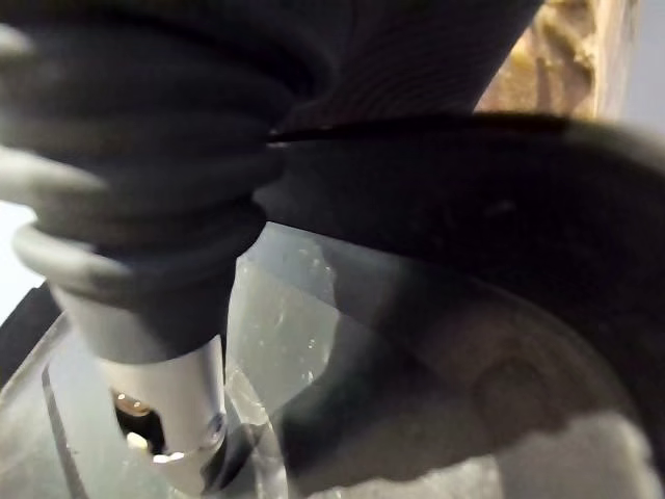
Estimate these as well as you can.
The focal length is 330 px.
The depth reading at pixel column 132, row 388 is 7.2 cm.
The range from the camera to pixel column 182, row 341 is 6.9 cm.
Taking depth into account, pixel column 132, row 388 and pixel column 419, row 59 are 10.4 cm apart.
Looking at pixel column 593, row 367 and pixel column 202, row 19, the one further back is pixel column 593, row 367.
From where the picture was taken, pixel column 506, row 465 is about 9.2 cm away.
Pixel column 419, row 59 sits 8.3 cm from the camera.
